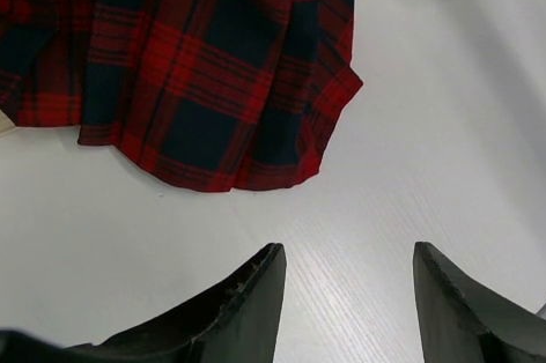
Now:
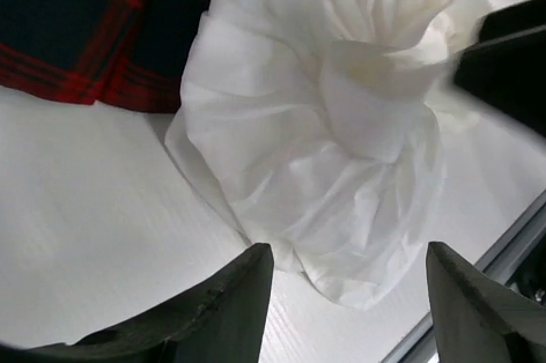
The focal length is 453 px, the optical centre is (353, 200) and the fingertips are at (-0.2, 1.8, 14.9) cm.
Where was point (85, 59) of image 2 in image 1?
[223, 162]
